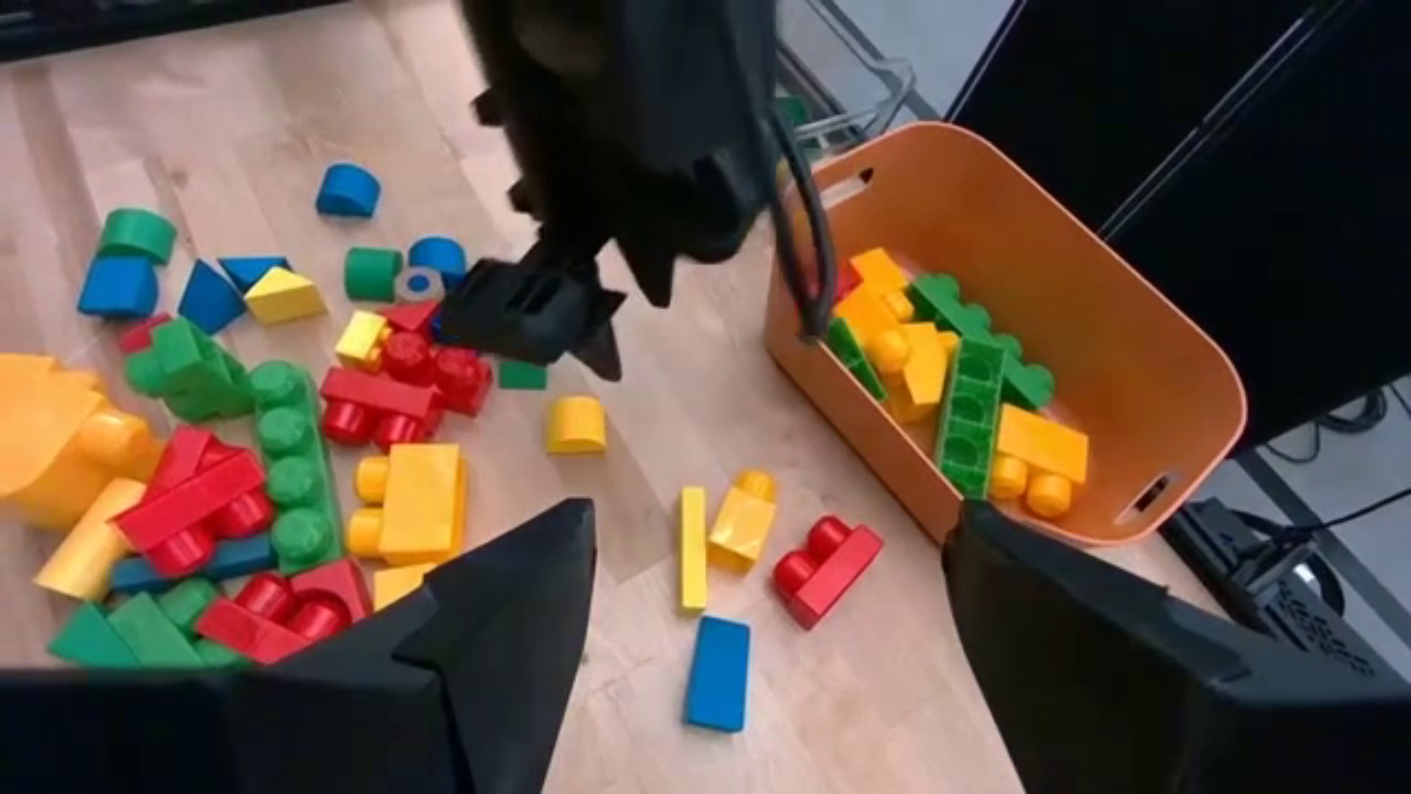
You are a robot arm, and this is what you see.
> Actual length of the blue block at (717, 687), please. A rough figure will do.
about 6cm
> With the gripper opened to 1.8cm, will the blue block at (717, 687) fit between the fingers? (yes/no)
no
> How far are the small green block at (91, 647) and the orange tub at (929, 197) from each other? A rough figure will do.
about 55cm
